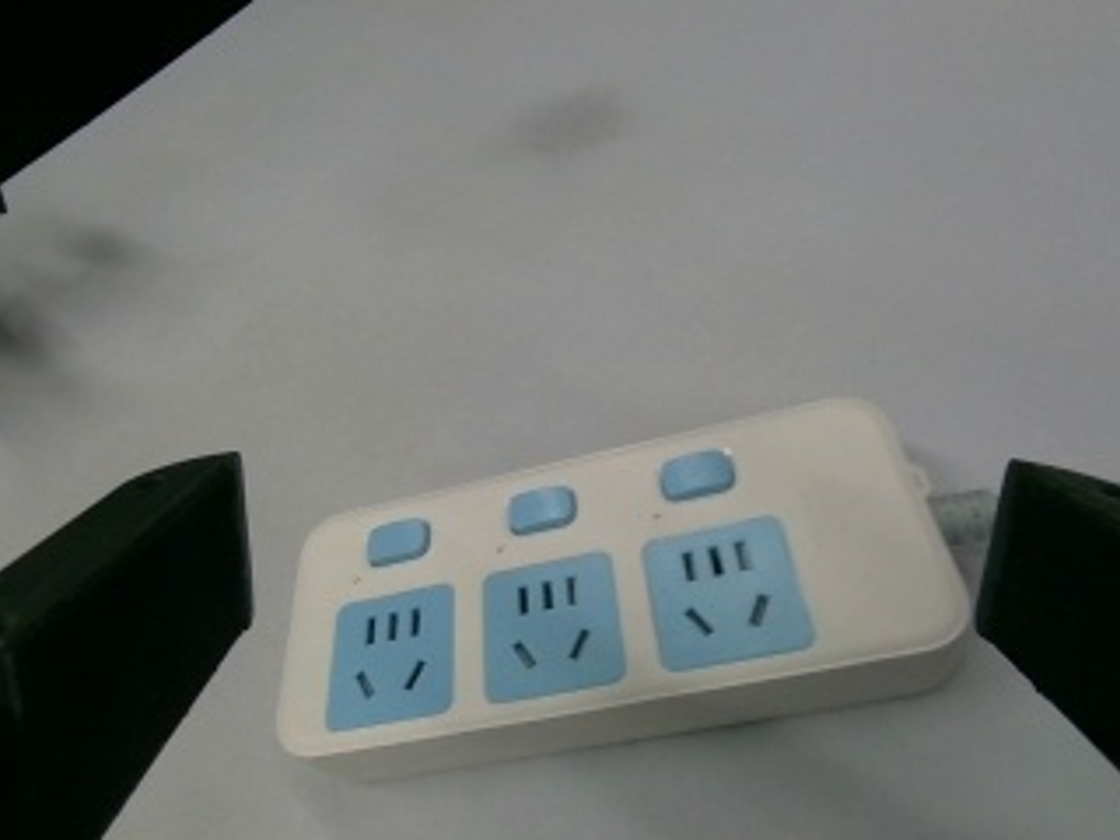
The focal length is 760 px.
Operator: What length does the power strip have? (Unit: inches) Digits only.
Robot: 6.4
Operator: Width across the power strip, please. (Unit: inches) Digits only.
Robot: 2.8
Operator: Estimate the distance between the camera and the power strip. (Unit: inches) Digits only.
Robot: 7.0
